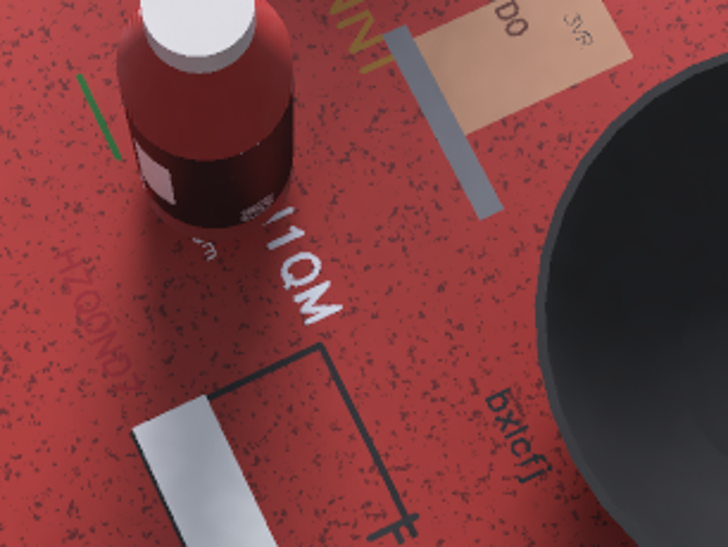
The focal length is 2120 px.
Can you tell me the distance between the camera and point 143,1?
55.2 cm

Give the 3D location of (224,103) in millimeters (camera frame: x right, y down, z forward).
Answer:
(-38, -46, 576)

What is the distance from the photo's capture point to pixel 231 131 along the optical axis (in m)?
0.586

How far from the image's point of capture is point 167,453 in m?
0.668

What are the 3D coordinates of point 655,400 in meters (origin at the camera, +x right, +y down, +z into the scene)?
(0.091, 0.040, 0.670)

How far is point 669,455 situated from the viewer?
664 mm

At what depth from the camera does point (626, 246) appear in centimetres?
66.7

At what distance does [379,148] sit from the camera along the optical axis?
69.5 centimetres

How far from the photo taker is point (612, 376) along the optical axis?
66.2cm

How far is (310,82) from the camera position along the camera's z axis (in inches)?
27.57

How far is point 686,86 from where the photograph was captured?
0.638m
